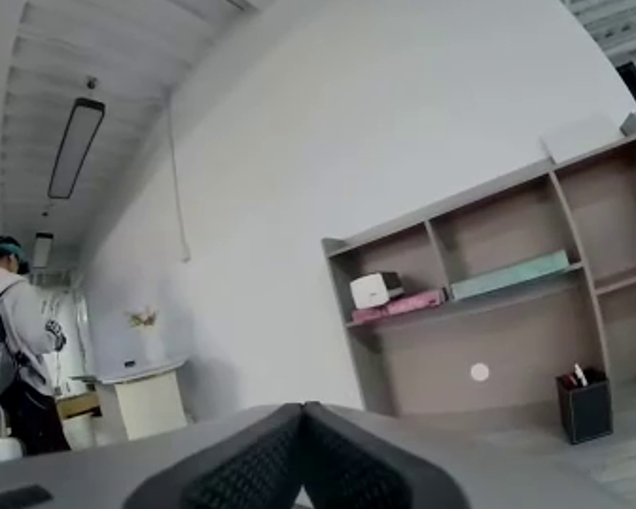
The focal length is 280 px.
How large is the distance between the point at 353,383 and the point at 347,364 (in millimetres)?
69

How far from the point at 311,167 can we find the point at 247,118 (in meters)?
0.515

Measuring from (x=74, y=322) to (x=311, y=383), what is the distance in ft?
16.299

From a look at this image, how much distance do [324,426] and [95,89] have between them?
2.460m

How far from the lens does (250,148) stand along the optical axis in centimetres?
126.6

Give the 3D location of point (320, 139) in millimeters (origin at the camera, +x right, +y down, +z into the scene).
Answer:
(13, -435, 1037)

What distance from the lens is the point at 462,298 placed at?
0.600 m

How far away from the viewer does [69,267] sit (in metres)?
3.668

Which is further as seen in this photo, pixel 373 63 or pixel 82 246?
pixel 82 246

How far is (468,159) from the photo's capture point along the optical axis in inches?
29.24

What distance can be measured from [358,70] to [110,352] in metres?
3.296

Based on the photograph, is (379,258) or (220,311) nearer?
(379,258)

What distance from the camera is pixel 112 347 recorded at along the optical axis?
8.099 ft

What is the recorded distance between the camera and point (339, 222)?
98.4 cm

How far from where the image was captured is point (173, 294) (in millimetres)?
1647

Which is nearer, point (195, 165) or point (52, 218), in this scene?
point (195, 165)

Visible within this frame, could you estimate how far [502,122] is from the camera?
684 mm

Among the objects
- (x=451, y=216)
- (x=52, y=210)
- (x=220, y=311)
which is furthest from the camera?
(x=52, y=210)

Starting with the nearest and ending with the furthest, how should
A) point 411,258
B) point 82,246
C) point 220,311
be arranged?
1. point 411,258
2. point 220,311
3. point 82,246

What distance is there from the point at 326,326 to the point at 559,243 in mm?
757

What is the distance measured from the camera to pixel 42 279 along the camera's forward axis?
11.966ft

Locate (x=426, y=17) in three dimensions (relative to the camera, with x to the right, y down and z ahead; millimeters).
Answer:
(380, -809, 794)

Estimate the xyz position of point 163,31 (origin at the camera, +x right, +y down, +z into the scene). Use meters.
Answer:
(-0.928, -1.391, 1.366)
